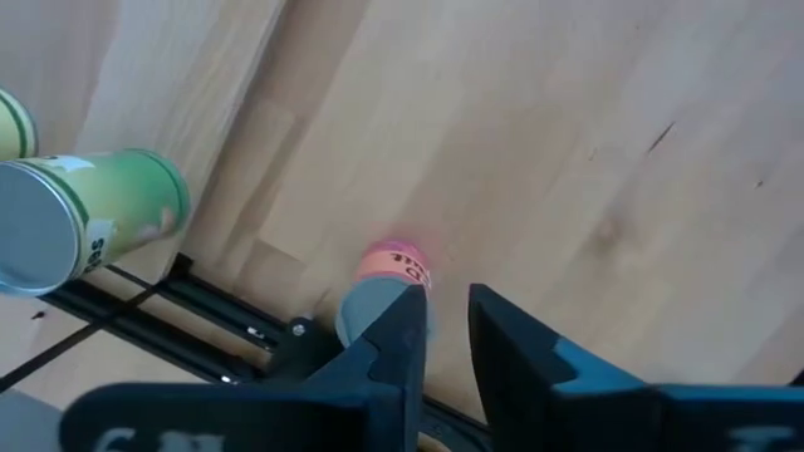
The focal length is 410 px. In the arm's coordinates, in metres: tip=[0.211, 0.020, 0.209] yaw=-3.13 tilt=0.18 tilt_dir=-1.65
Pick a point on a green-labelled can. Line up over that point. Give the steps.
Green-labelled can: at (93, 205)
Spot straight below the gripper: (414, 205)
Offset right in the image ~ -0.166 m
Offset up in the image ~ 0.016 m
Image right, in the arm's axes = (cos(yaw), sin(yaw)) = (cos(-3.13), sin(-3.13)) = (-1.000, -0.012)
Image up, in the arm's axes = (-sin(yaw), cos(yaw)) = (0.012, -1.000)
Move = offset right * image right + offset up * image up = -0.166 * (-1.000, -0.012) + 0.016 * (0.012, -1.000) = (0.166, -0.014) m
New position = tip + move = (0.211, 0.020) + (0.166, -0.014) = (0.377, 0.006) m
Distance to move = sqrt(0.166**2 + (-0.014)**2) = 0.167 m
Lined up before the move (within 0.02 m)? 0.167 >= 0.02, so no
